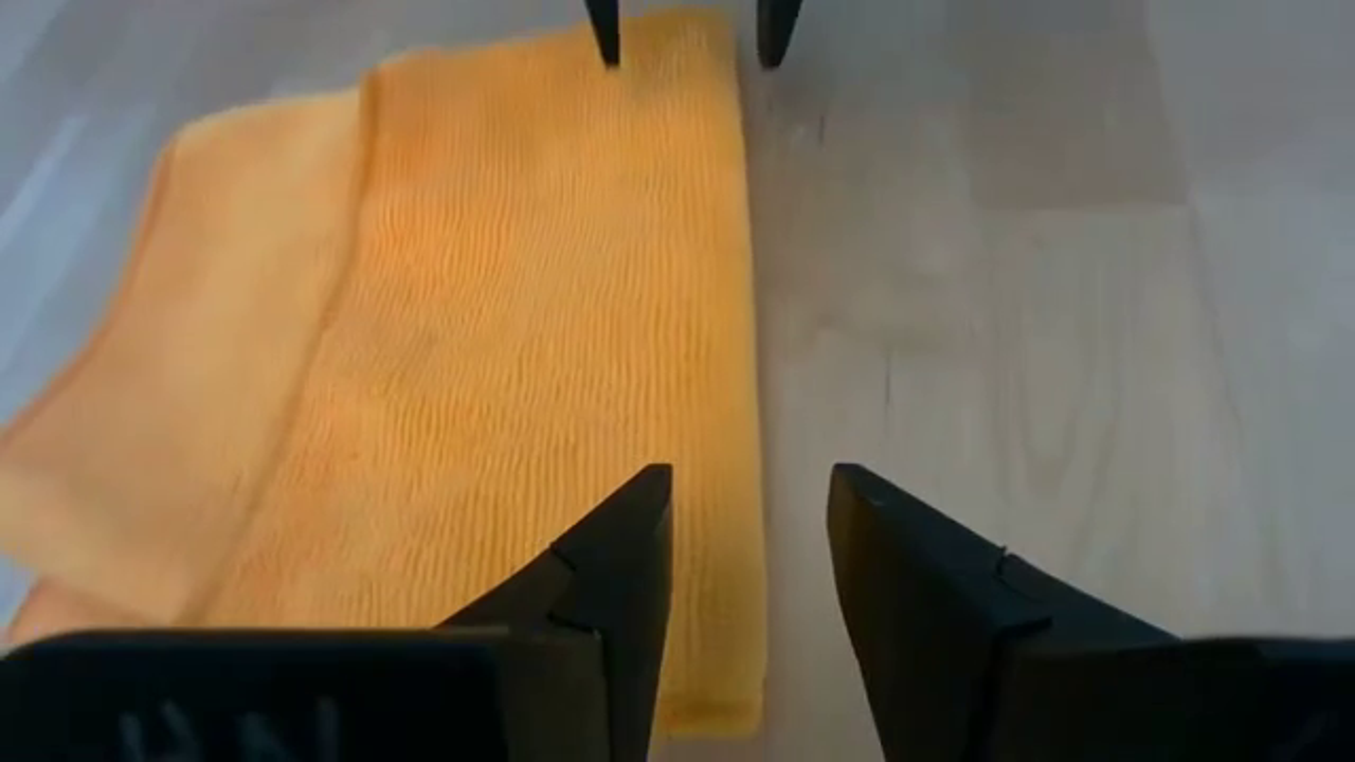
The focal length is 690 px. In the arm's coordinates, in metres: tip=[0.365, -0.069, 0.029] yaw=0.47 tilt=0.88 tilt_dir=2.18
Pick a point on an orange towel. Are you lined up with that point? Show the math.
Orange towel: at (426, 331)
Going straight down, the gripper lands at: (758, 548)
Offset right in the picture ≈ -0.075 m
Offset up in the picture ≈ 0.055 m
Picture right, in the arm's axes = (cos(yaw), sin(yaw)) = (cos(0.47), sin(0.47)) = (0.892, 0.453)
Picture up, in the arm's axes = (-sin(yaw), cos(yaw)) = (-0.453, 0.892)
Move = offset right × picture right + offset up × picture up = -0.075 × (0.892, 0.453) + 0.055 × (-0.453, 0.892) = (-0.092, 0.015) m
Target = tip + move = (0.365, -0.069) + (-0.092, 0.015) = (0.273, -0.054) m
Distance to move = √((-0.092)² + 0.015²) = 0.093 m
Lined up (within 0.02 m)? 0.093 ≥ 0.02, so no
